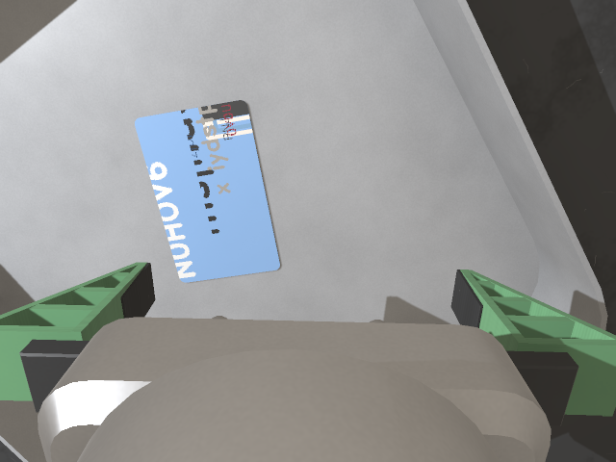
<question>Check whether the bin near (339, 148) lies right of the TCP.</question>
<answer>Yes.</answer>
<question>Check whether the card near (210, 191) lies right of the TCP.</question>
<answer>No.</answer>
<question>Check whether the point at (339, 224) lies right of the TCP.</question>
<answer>Yes.</answer>
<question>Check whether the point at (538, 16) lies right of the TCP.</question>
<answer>Yes.</answer>
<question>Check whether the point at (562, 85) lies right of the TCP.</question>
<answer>Yes.</answer>
